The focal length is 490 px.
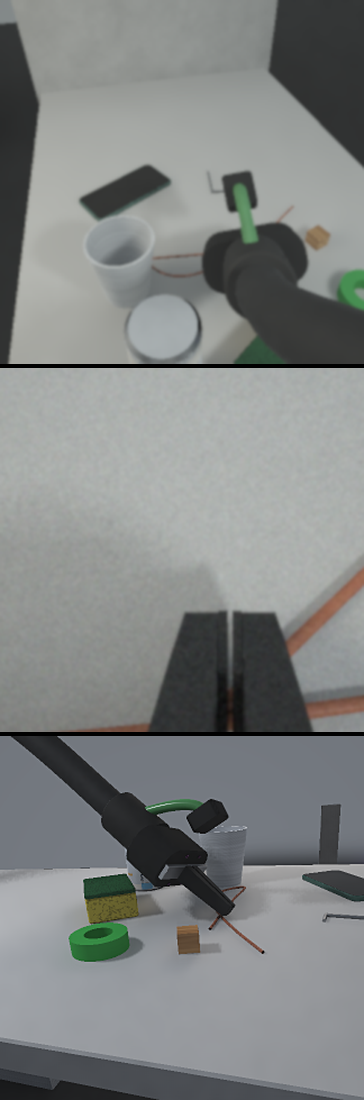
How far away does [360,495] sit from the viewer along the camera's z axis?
0.452ft

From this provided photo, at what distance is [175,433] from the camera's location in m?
0.139

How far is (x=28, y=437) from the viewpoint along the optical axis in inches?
5.20

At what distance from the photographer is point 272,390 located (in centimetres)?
15.0
